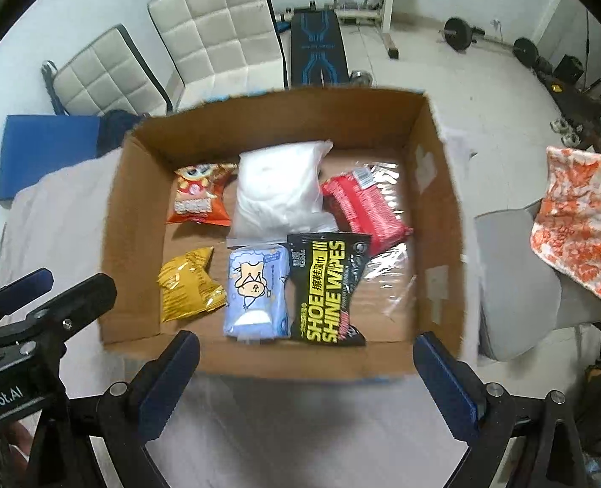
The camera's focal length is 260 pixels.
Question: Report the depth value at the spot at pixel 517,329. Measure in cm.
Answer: 48.2 cm.

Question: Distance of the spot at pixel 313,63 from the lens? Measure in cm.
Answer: 102.2 cm.

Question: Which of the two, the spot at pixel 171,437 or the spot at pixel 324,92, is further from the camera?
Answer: The spot at pixel 171,437.

